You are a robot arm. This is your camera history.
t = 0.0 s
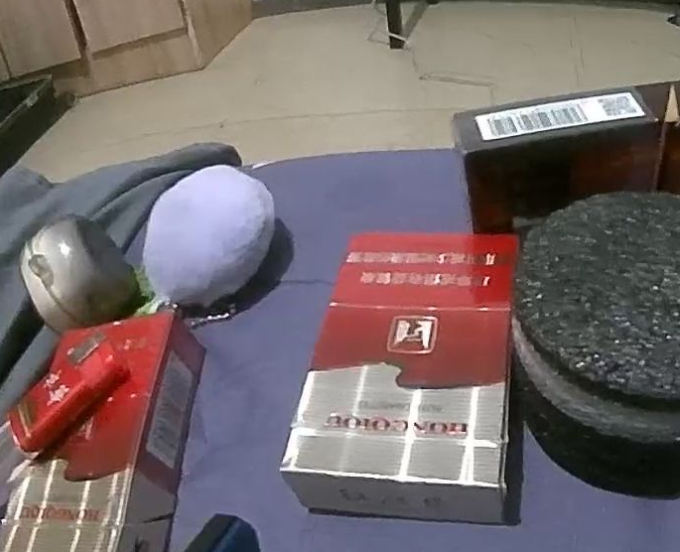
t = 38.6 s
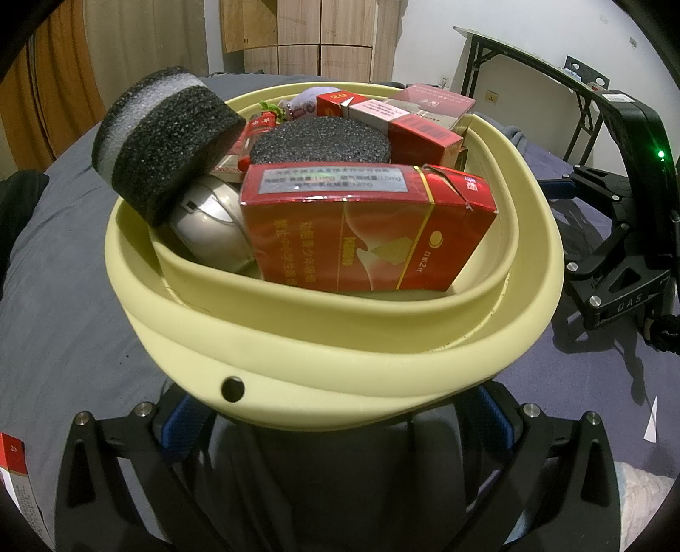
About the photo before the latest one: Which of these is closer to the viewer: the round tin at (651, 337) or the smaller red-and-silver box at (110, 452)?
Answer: round tin
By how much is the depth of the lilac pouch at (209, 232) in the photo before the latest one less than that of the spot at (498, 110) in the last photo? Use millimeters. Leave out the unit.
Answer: 1130
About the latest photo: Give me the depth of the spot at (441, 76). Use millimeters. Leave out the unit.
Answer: 1382
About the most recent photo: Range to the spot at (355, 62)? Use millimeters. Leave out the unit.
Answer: 1264
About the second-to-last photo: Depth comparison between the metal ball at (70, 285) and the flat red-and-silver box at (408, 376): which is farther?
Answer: metal ball
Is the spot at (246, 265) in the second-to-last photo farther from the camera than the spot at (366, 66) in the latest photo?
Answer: No.
